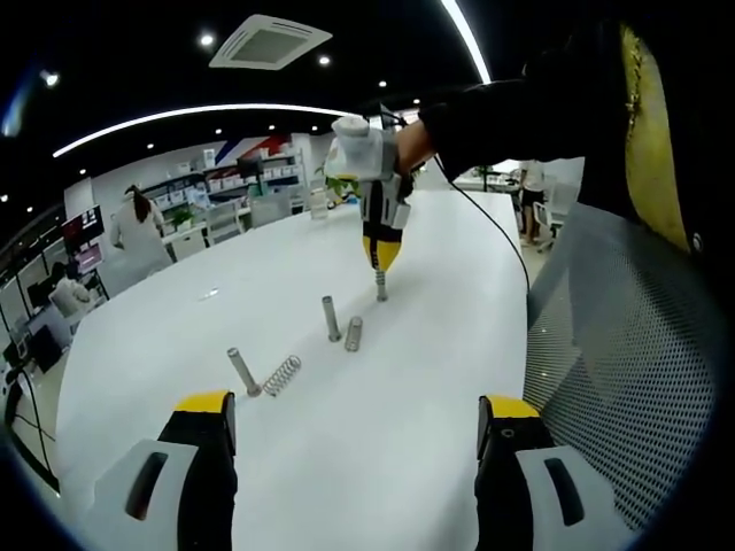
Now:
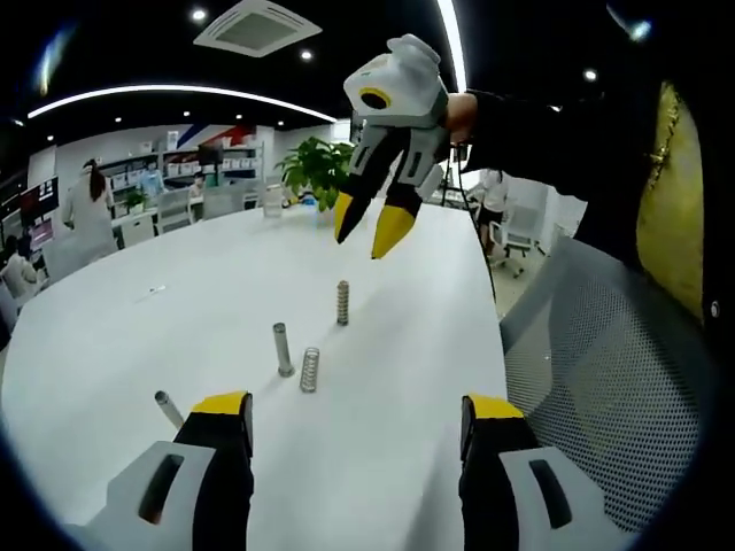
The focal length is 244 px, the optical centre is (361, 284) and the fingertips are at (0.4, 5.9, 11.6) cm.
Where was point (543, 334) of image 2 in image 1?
[565, 301]
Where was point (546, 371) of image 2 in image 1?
[567, 335]
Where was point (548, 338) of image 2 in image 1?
[569, 304]
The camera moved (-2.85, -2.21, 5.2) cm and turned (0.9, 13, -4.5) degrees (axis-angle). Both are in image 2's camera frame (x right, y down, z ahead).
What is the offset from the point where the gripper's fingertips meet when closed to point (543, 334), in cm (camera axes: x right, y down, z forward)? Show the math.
Match in image 1: (565, 301)
Lens distortion: too large to triangulate
Depth ≈ 24.5 cm
Right of the camera ≈ 23.5 cm
Down from the camera ≈ 6.4 cm
Offset = (right, down, depth) - fingertips = (23.5, 6.4, 24.5) - (0.4, 5.9, 11.6) = (23.1, 0.5, 12.9) cm
Would the fingertips close on that exact spot? no
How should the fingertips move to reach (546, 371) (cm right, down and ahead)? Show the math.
Match in image 1: (567, 335)
Lens distortion: significant, but it mostly cancels in the depth
With the camera's turn undone = (567, 335) rotated by (-0.9, -13, 4.5) degrees = (483, 343)
Disparity in x = 483 - 546 = -63 px
Pixels from centre = 483 - 361 = 122 px
Depth = (focal length * move right - pixels from centre * move ahead) / disparity = (244 * (-2.85) - 122 * 5.2) / (-63) = (-695.4 - 634.4) / (-63) = -1329.8 / (-63) = 21.1 cm
Right of the camera ≈ 21.6 cm
Down from the camera ≈ 10.1 cm
Offset = (right, down, depth) - fingertips = (21.6, 10.1, 21.1) - (0.4, 5.9, 11.6) = (21.2, 4.2, 9.5) cm
Would the fingertips close on that exact spot? no
